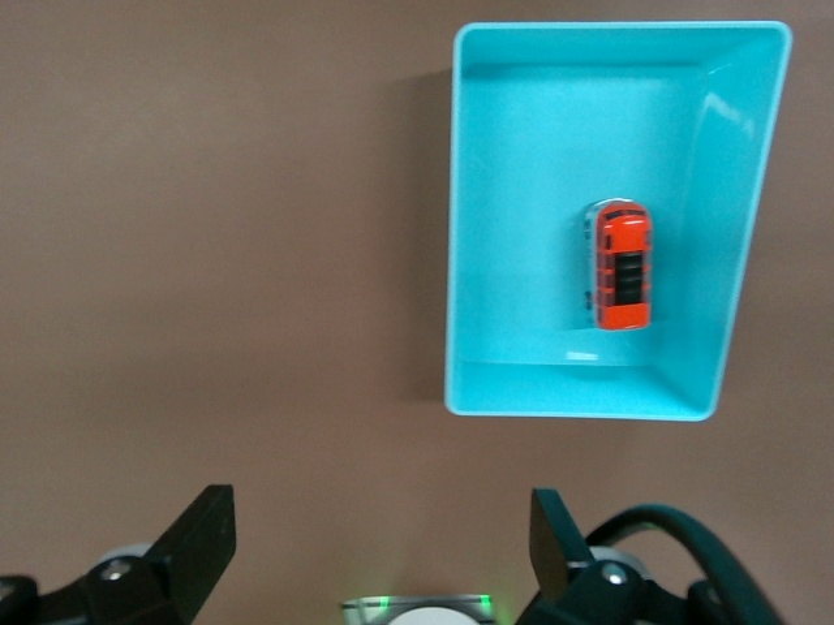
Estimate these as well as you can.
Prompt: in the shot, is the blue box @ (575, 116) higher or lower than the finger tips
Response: higher

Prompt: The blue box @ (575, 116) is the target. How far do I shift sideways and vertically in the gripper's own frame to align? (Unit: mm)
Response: right: 158mm, up: 208mm

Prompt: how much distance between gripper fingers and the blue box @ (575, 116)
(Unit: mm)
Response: 420mm

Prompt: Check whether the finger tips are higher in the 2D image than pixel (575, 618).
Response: yes

